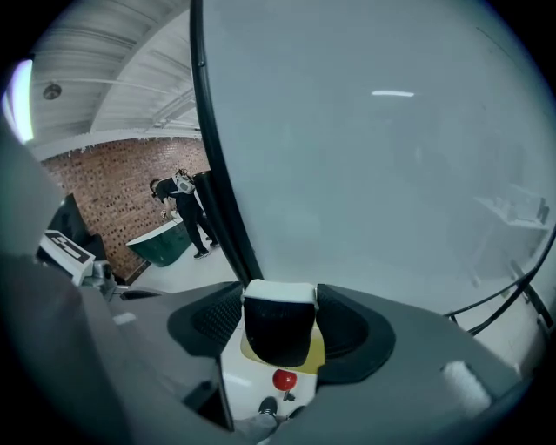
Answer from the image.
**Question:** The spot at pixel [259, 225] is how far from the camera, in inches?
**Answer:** roughly 5.4 inches

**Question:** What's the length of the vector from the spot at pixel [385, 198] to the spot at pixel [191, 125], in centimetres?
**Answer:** roughly 416.4 centimetres

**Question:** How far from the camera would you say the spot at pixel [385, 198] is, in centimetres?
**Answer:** roughly 8.9 centimetres

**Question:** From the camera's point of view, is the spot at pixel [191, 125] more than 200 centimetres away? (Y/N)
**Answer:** Y

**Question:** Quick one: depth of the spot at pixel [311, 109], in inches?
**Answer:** roughly 2.9 inches

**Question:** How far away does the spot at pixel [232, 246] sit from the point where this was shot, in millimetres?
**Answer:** roughly 155 millimetres

